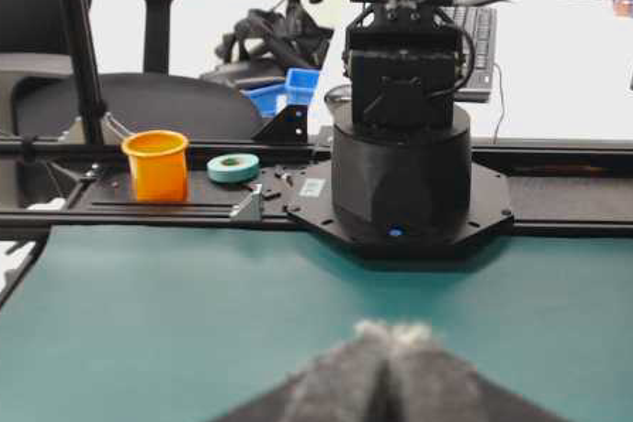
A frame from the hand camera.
The width of the orange cup at column 156, row 166 is 54 mm.
